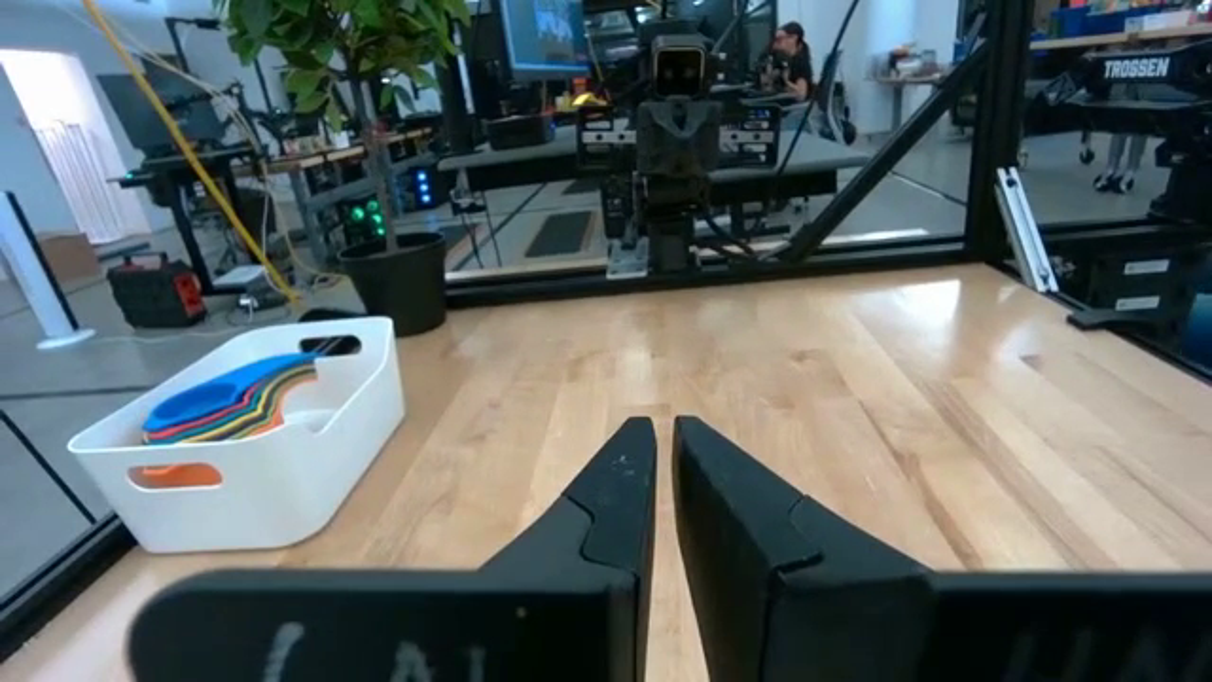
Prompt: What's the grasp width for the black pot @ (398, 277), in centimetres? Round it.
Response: 10 centimetres

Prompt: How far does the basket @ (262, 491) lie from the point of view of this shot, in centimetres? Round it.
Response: 36 centimetres

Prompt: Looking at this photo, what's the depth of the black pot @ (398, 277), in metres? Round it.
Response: 0.68 metres

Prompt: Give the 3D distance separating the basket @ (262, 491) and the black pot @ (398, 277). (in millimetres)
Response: 358 millimetres

